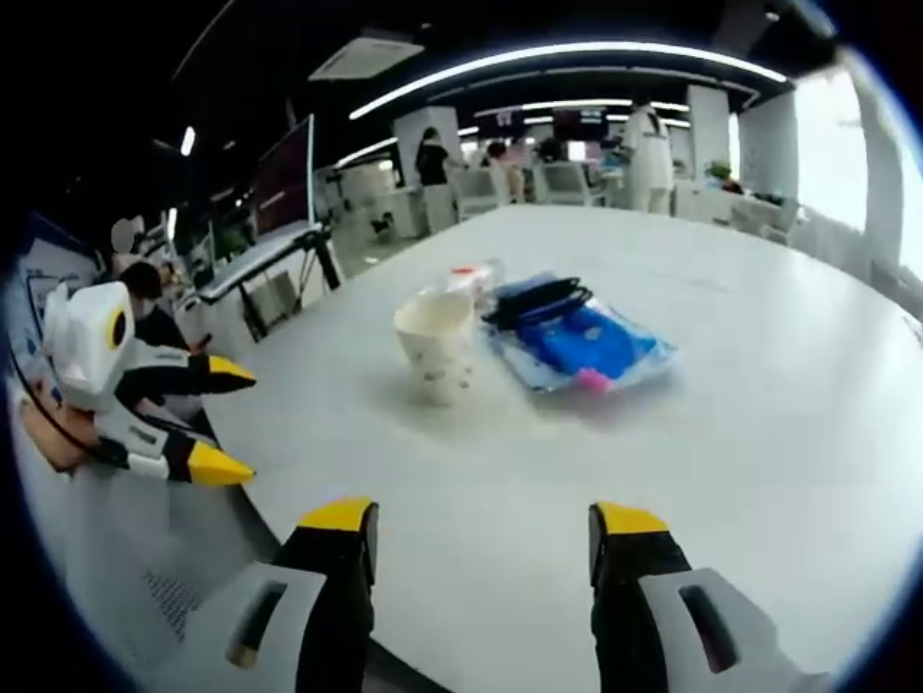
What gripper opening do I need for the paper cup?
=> 5.2 cm.
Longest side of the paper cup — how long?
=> 9.9 cm.
